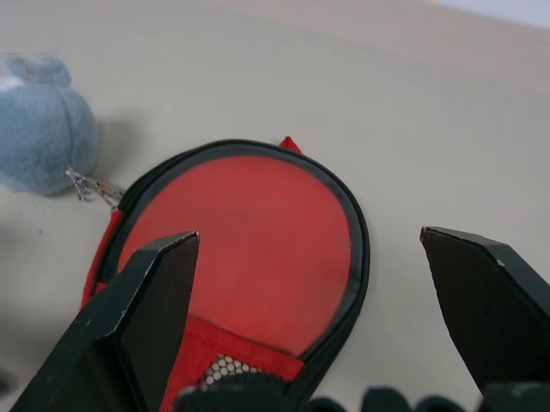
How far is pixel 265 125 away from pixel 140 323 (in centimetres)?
27.2

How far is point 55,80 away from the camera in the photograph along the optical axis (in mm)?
223

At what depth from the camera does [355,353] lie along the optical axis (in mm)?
210

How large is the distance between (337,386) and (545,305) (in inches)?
6.57

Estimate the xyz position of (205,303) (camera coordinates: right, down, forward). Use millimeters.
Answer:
(-40, 60, 208)

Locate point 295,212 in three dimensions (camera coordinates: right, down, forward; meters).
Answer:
(0.018, 0.005, 0.248)

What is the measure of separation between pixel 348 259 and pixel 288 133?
138mm

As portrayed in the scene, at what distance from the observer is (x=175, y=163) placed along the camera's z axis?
26.6 centimetres

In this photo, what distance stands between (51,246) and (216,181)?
121 millimetres

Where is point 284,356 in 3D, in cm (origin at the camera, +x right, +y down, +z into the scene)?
(0.8, 8.6, 19.3)

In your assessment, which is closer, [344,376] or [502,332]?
[502,332]

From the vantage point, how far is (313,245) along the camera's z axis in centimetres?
23.4

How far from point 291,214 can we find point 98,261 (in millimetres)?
133

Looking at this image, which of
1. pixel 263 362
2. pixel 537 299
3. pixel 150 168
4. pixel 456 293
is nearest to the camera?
pixel 537 299

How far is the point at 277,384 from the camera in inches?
7.30

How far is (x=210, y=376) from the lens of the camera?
0.611 feet

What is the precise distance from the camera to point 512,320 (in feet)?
0.215

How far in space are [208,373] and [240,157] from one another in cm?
15.8

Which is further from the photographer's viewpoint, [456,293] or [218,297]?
[218,297]

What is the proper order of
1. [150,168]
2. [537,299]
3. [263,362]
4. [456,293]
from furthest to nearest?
[150,168] > [263,362] > [456,293] > [537,299]

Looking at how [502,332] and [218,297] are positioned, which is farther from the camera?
[218,297]

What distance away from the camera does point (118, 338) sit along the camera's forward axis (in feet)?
0.187

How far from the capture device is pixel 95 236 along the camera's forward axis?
0.774 feet
